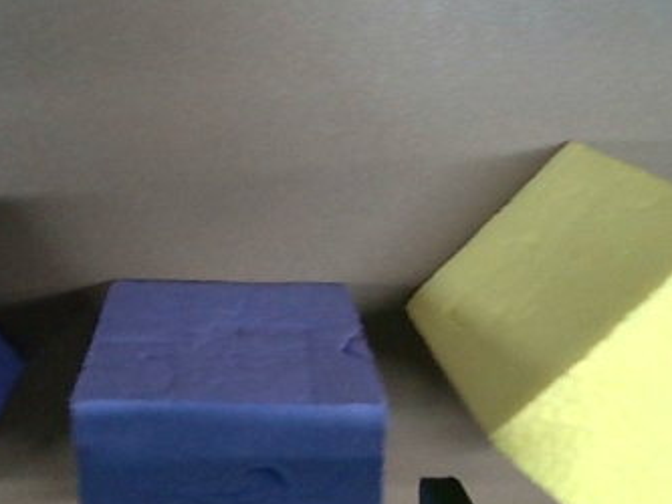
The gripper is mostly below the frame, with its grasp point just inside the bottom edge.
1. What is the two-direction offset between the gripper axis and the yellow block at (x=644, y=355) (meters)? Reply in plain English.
The gripper is lined up with the yellow block at (x=644, y=355) once it moves 0.080 m to the right and 0.037 m up.
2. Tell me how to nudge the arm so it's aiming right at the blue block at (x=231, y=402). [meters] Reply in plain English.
In the plane perpendicular to the gripper's axis, the tool must move to align with the blue block at (x=231, y=402) by 0.008 m to the right and 0.025 m up.
